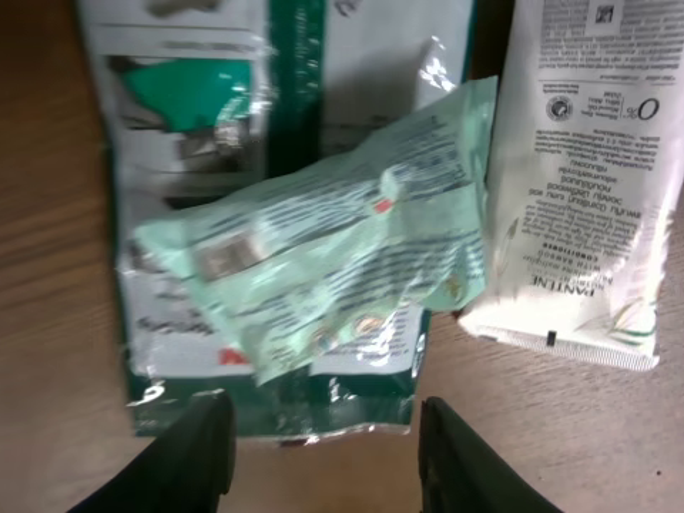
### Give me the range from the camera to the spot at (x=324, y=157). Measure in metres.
0.174 m

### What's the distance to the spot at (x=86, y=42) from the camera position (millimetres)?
149 mm

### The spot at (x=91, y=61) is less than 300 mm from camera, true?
yes

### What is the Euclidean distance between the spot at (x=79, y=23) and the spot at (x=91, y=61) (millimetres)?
20 mm

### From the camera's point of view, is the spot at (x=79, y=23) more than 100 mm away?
yes

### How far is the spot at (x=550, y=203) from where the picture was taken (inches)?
6.7 in

